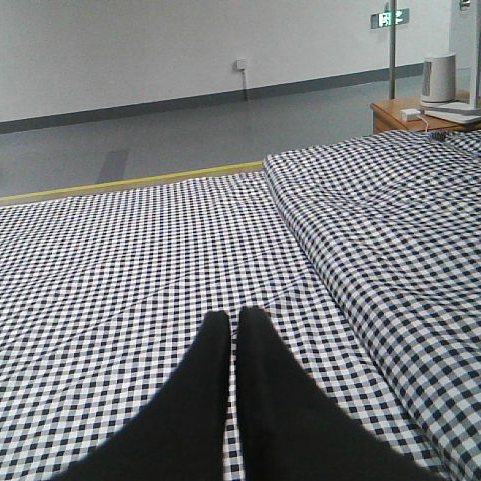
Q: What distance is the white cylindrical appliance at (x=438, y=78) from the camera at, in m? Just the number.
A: 1.89
